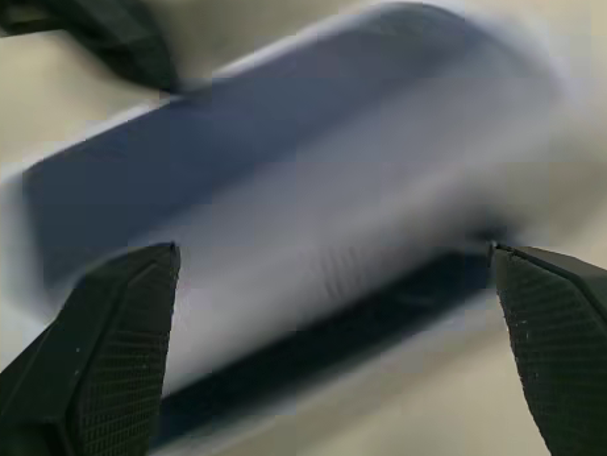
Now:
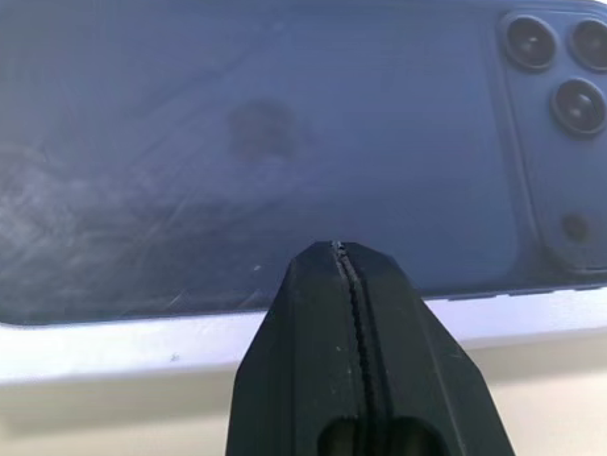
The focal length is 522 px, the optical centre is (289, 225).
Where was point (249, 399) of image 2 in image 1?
on the gripper
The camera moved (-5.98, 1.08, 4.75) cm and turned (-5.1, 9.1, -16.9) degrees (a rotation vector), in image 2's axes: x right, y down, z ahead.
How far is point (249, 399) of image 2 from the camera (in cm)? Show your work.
Same point in image 1: it moves with the camera, so can't triangulate
Estimated depth ≈ 6.2 cm
